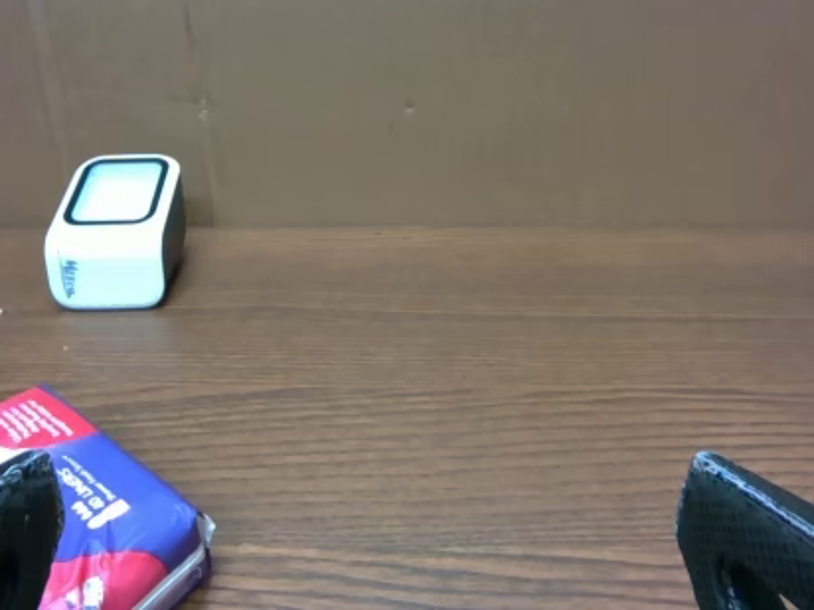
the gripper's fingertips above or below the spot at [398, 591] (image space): above
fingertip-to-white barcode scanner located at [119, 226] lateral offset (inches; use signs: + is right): -8
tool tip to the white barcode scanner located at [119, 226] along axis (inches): 15
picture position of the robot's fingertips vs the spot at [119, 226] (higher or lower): lower
